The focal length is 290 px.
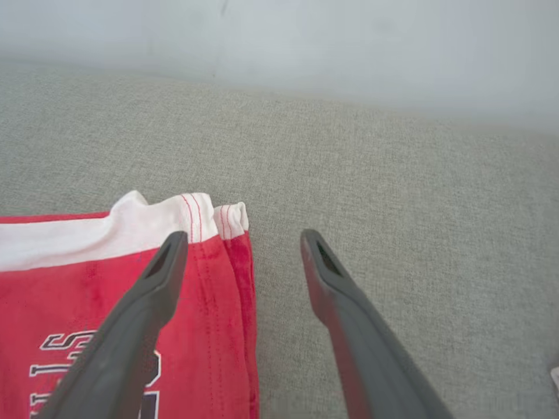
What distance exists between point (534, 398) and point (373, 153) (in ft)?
0.565

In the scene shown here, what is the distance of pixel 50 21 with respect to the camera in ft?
1.232

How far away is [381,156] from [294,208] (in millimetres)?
83

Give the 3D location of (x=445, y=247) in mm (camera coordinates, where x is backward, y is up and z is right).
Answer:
(-184, -24, 103)

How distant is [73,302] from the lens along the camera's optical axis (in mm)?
142

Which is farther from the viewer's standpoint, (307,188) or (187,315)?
(307,188)

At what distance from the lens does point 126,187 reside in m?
0.196

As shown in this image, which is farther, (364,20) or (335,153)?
(364,20)

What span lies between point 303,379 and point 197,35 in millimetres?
398

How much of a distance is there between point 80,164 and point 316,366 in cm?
21.6

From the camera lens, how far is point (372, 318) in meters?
0.072

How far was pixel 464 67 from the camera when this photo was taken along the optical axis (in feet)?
1.126

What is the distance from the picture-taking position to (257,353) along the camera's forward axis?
0.145m

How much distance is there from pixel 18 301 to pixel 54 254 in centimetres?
3.1

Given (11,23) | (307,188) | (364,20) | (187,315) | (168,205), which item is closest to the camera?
(187,315)

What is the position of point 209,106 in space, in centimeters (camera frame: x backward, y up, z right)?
(-25.2, 9.0, -6.1)

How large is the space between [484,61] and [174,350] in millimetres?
410

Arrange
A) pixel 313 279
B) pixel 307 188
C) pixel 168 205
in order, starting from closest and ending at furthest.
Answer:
pixel 313 279 → pixel 168 205 → pixel 307 188

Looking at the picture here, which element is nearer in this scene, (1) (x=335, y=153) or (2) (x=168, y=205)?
(2) (x=168, y=205)

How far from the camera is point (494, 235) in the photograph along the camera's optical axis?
191 mm

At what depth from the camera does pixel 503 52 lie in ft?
1.056

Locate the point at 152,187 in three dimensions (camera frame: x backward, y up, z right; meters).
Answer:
(-0.197, 0.016, -0.090)

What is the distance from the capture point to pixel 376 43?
0.340 meters
